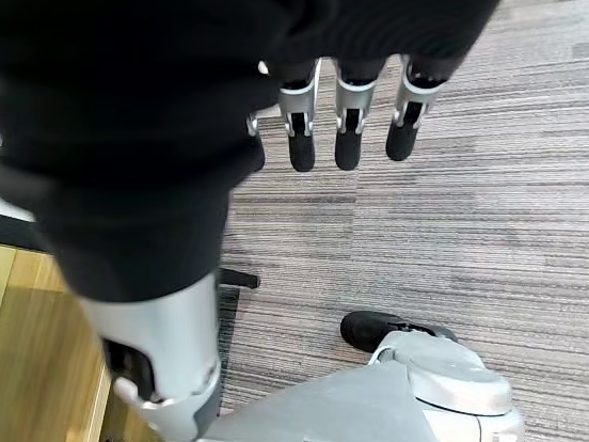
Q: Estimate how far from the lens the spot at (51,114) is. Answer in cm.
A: 4.1
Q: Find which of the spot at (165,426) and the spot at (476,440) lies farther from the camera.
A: spot at (476,440)
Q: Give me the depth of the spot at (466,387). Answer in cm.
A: 22.2
